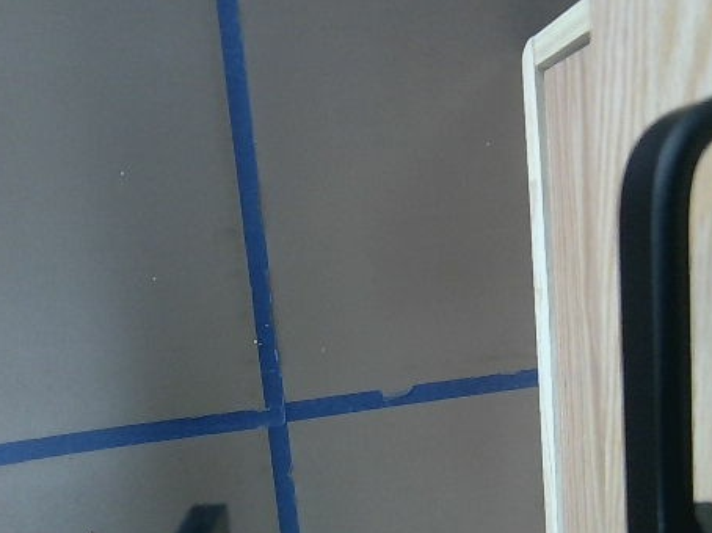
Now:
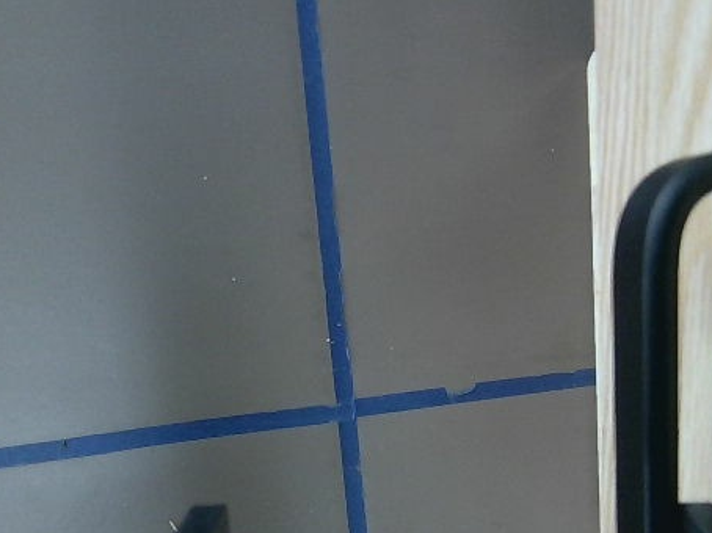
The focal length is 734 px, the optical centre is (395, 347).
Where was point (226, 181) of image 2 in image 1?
[145, 176]
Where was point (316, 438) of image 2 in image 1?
[244, 444]
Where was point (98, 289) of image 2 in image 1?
[10, 289]
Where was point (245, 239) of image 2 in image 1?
[166, 236]
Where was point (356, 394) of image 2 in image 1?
[287, 397]
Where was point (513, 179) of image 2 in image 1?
[447, 174]
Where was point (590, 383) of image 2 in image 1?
[532, 384]
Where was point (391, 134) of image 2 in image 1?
[318, 127]
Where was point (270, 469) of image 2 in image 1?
[196, 477]
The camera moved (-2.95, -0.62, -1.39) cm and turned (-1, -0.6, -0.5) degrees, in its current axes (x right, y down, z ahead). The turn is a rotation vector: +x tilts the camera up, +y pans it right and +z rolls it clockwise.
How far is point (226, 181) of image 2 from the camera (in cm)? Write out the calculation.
In image 1: (145, 176)
Lens distortion: small
Without the rotation = (145, 176) rotated by (1, 0.6, 0.5) degrees = (154, 161)
Parallax in x = 154 − 226 = -72 px
Pixels from centre = 154 − 395 = -241 px
Depth = (focal length × move right − pixels from centre × move ahead) ÷ parallax = (734 × (-2.95) − (-241) × (-1.39)) ÷ (-72) = (-2165.3 − 334.99) ÷ (-72) = -2500.29 ÷ (-72) = 34.7 cm
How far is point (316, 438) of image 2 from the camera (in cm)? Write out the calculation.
In image 1: (244, 444)
Lens distortion: small
Without the rotation = (244, 444) rotated by (1, 0.6, 0.5) degrees = (252, 430)
Parallax in x = 252 − 316 = -64 px
Pixels from centre = 252 − 395 = -143 px
Depth = (focal length × move right − pixels from centre × move ahead) ÷ parallax = (734 × (-2.95) − (-143) × (-1.39)) ÷ (-64) = (-2165.3 − 198.77) ÷ (-64) = -2364.07 ÷ (-64) = 36.9 cm
